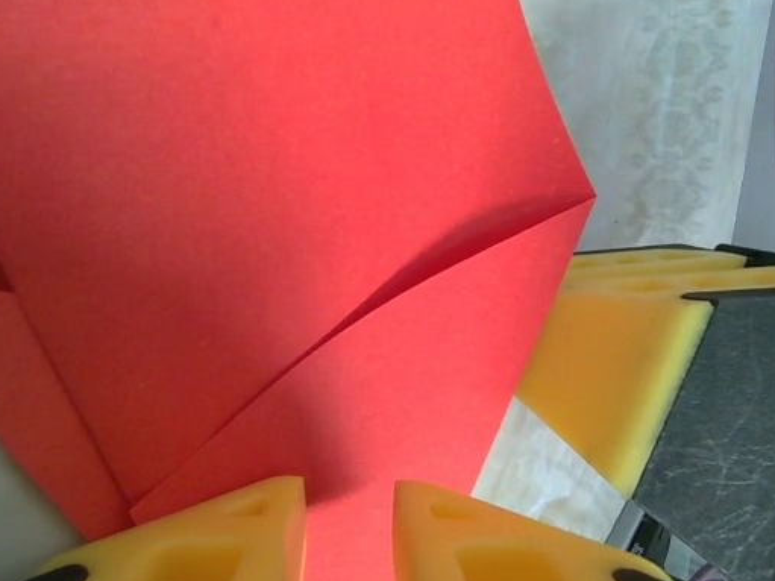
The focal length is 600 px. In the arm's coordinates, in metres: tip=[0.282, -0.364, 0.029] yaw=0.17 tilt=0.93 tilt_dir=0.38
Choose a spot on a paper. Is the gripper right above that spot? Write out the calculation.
Paper: at (272, 188)
Where the gripper would land: (327, 495)
Gap right in the image ≈ -0.005 m
Gap up in the image ≈ 0.049 m
Image right, in the arm's axes = (cos(yaw), sin(yaw)) = (cos(0.17), sin(0.17)) = (0.986, 0.169)
Image up, in the arm's axes = (-sin(yaw), cos(yaw)) = (-0.169, 0.986)
Move = gap right × image right + gap up × image up = -0.005 × (0.986, 0.169) + 0.049 × (-0.169, 0.986) = (-0.013, 0.047) m
Target = tip + move = (0.282, -0.364) + (-0.013, 0.047) = (0.269, -0.317) m
Length of the move = √((-0.013)² + 0.047²) = 0.049 m
Lined up (within 0.02 m)? 0.049 ≥ 0.02, so no
